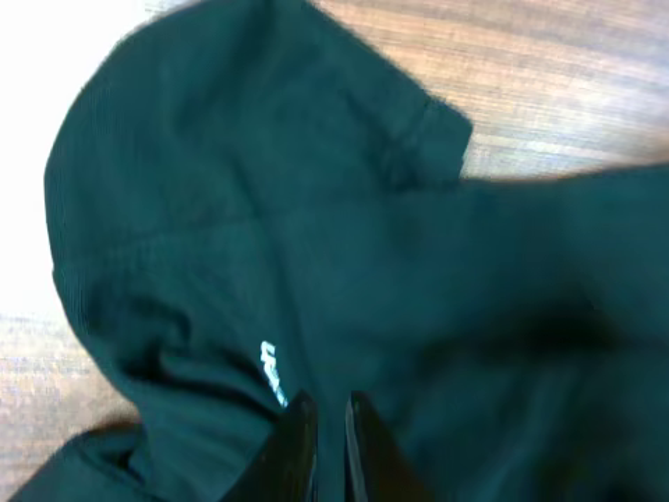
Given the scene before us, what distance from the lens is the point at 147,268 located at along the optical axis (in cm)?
17.9

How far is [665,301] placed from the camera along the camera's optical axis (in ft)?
0.750

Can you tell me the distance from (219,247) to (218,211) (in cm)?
1.5

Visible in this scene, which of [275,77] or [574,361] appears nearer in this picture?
[275,77]

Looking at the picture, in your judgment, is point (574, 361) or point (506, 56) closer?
point (506, 56)

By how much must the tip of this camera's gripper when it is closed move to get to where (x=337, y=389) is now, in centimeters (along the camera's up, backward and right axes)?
(-3.0, -11.2, 0.2)

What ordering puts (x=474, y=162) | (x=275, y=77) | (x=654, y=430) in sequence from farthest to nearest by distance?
(x=654, y=430), (x=474, y=162), (x=275, y=77)

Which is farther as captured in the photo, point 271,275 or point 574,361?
point 574,361

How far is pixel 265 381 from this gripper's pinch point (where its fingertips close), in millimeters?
107

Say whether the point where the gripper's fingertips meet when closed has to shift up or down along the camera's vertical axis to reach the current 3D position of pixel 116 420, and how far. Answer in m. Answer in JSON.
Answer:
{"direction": "down", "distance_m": 0.040}

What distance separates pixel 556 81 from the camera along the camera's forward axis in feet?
0.671

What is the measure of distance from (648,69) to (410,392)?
190 millimetres

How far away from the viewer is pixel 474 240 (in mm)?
206

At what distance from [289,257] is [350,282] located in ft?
0.096

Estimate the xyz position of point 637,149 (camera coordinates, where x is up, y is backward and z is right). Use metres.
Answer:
(0.049, -0.218, 0.147)

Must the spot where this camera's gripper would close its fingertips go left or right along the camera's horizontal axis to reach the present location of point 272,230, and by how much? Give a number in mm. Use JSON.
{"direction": "left", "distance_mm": 25}

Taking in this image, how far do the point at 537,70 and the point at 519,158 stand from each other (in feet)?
0.129

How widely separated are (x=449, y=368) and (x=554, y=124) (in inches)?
4.88

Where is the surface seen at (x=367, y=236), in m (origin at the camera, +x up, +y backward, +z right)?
(0.006, -0.196, 0.014)

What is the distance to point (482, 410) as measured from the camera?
0.221 meters

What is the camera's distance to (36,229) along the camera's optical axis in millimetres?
178

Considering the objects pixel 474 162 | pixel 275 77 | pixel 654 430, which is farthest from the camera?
pixel 654 430

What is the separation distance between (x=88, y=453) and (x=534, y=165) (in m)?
0.235

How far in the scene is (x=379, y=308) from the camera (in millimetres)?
204

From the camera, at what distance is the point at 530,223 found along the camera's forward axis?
0.209 meters

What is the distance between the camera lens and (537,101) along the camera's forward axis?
0.670 feet

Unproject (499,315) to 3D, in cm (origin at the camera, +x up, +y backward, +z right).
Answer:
(-3.1, -21.6, 7.9)
